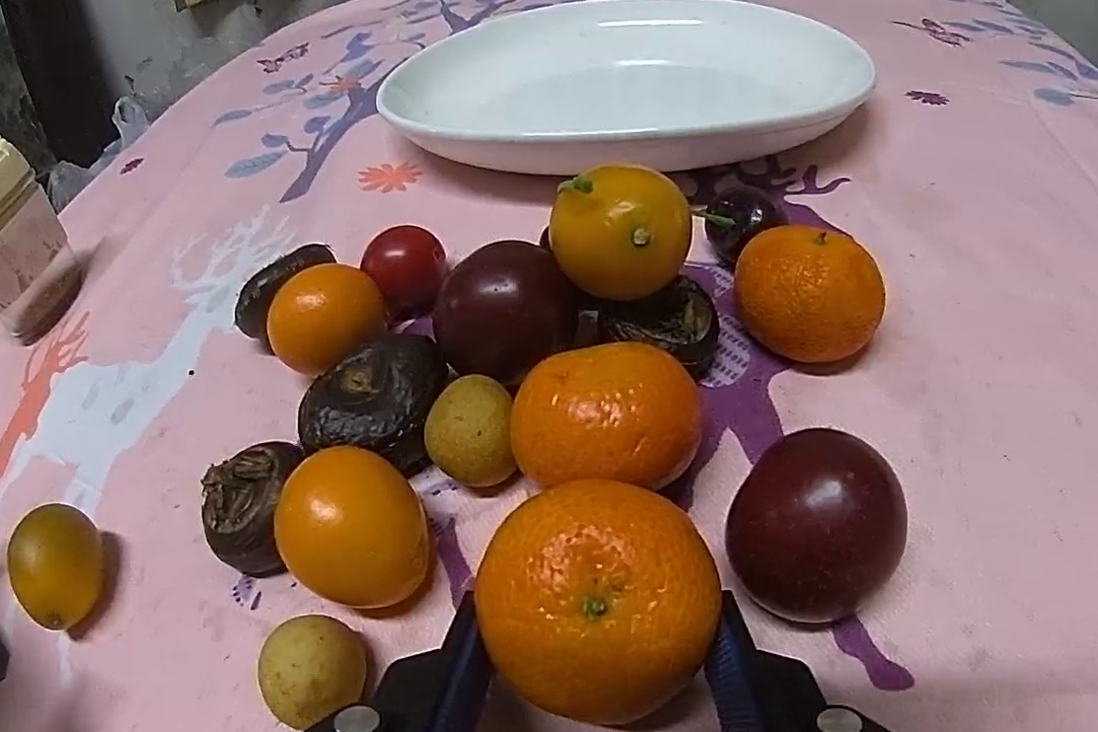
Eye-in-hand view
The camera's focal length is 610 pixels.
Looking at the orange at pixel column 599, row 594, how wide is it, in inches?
Approx. 1.7 inches
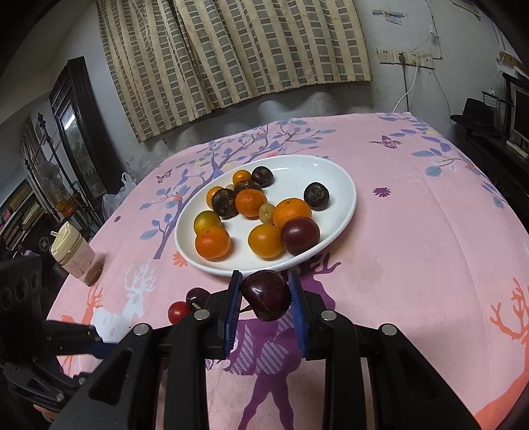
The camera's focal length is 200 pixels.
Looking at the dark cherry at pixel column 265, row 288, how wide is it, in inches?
Approx. 0.9 inches
